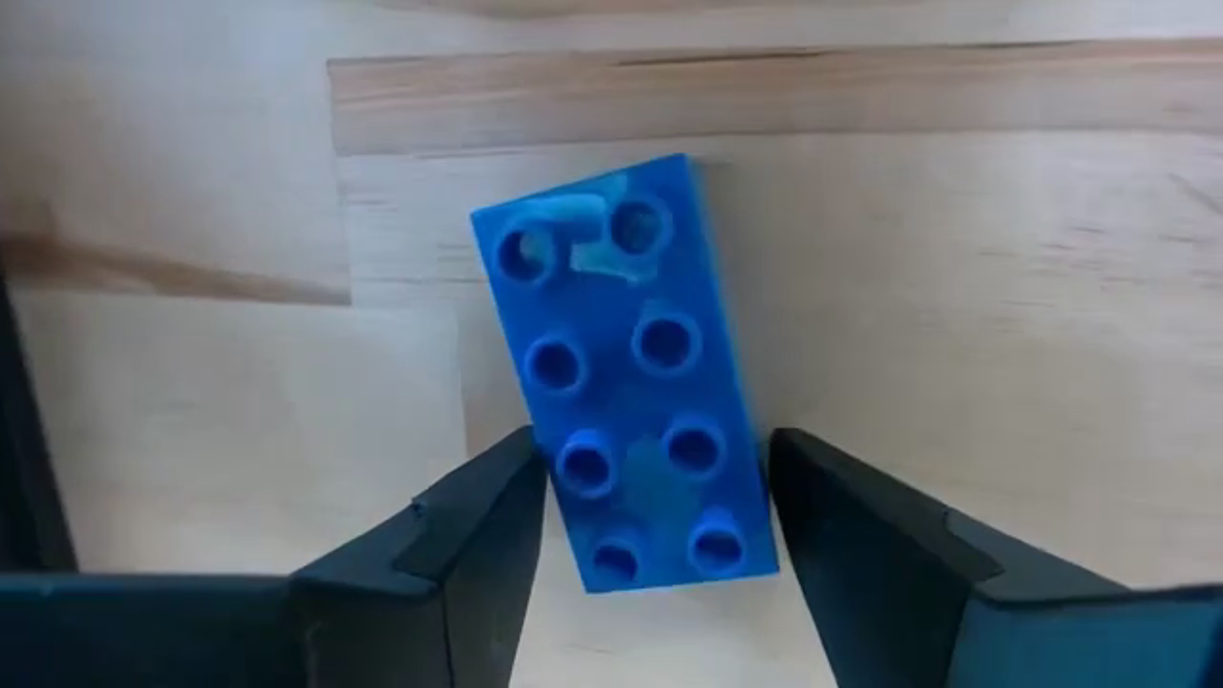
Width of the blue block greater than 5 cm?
nope
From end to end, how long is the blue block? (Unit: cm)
6.0 cm
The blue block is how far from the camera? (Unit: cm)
8.3 cm
